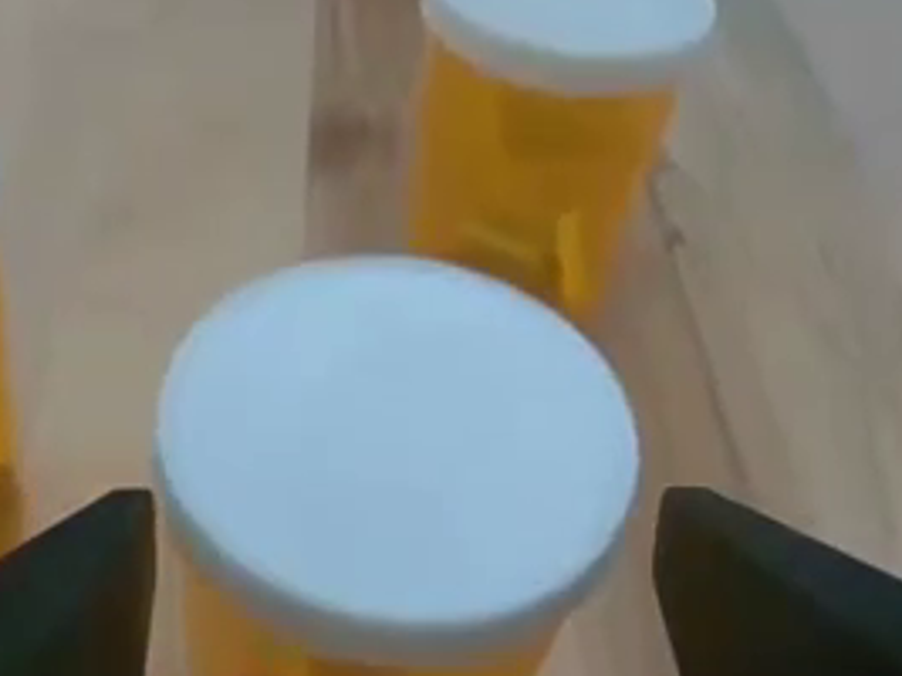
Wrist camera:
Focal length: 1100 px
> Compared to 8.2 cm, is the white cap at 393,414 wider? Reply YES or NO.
NO.
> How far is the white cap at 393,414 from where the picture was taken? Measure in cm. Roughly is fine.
10 cm.
